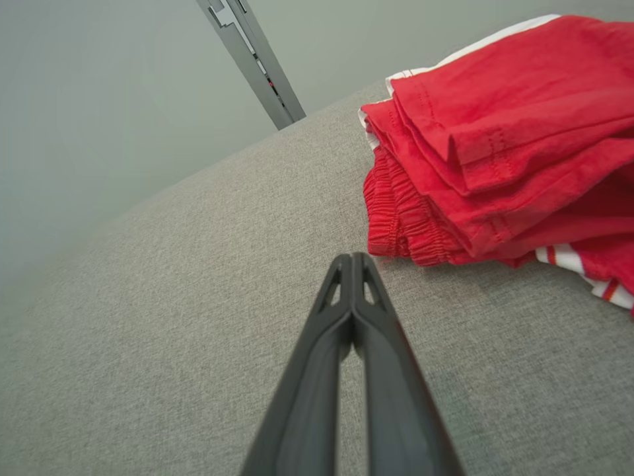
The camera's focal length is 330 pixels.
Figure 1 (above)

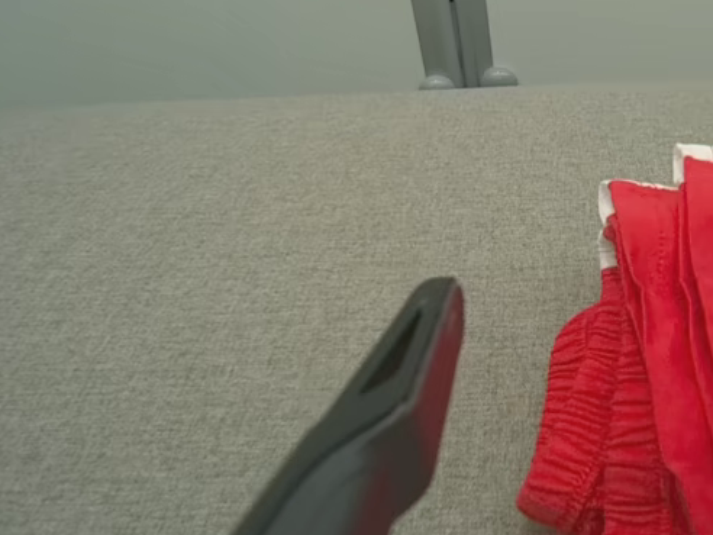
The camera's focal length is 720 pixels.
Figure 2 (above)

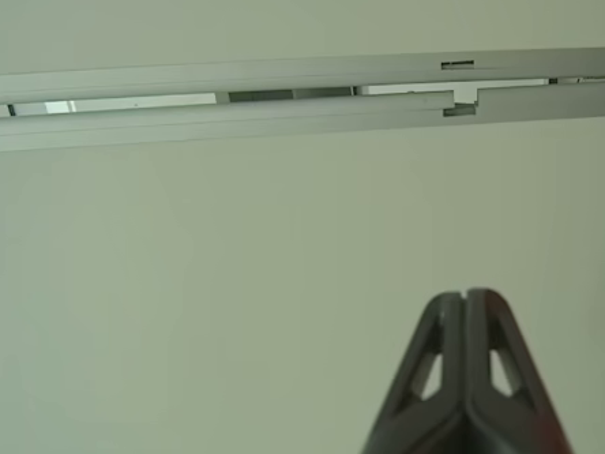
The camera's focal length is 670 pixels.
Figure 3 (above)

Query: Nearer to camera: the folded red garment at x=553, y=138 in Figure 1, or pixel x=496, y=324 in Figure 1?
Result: The folded red garment at x=553, y=138 in Figure 1.
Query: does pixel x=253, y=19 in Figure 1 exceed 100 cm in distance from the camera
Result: No.
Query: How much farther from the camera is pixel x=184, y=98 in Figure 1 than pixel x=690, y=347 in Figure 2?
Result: 44.5 cm.
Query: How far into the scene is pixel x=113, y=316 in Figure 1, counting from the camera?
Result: 27.1 cm.
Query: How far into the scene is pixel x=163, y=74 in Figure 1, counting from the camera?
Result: 58.0 cm.
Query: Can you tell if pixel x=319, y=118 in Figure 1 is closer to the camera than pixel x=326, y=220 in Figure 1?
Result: No.
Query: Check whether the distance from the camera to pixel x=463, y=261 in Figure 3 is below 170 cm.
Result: Yes.
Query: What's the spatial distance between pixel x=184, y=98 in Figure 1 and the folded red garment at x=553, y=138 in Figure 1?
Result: 64.0 cm.
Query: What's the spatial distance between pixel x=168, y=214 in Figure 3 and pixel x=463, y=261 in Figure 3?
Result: 31.2 cm.
